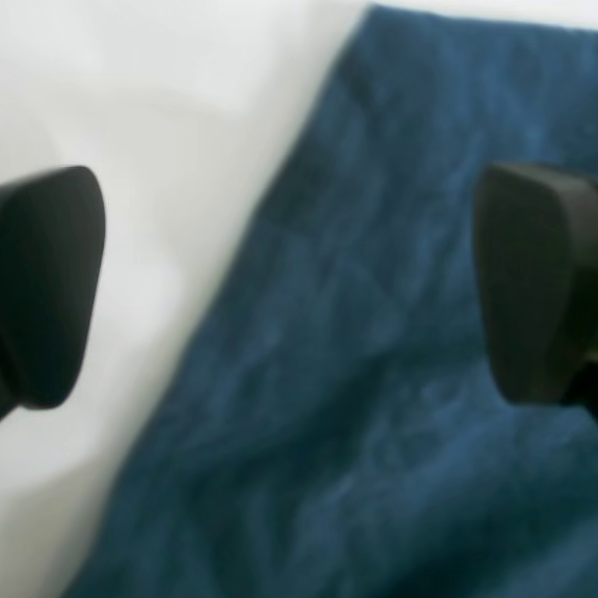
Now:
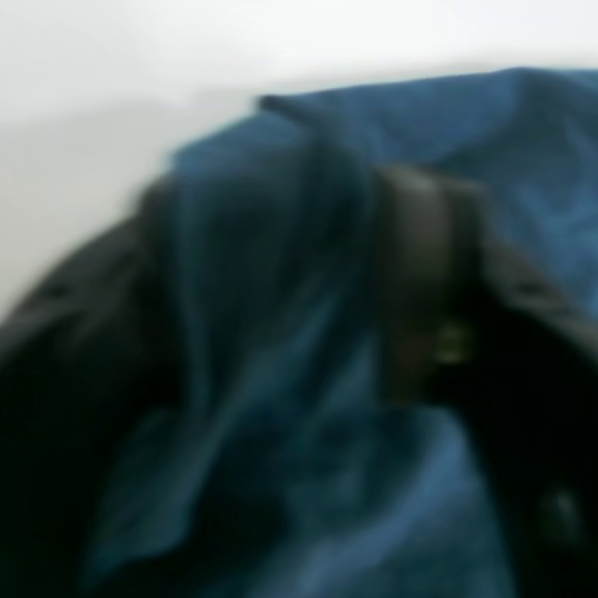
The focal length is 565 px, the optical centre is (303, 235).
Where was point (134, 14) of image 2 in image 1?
out of view
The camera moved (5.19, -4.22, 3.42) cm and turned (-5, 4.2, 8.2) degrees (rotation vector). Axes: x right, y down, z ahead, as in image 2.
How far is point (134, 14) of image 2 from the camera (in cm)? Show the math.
Same point in image 1: out of view, so can't triangulate
Depth ≈ 10.2 cm
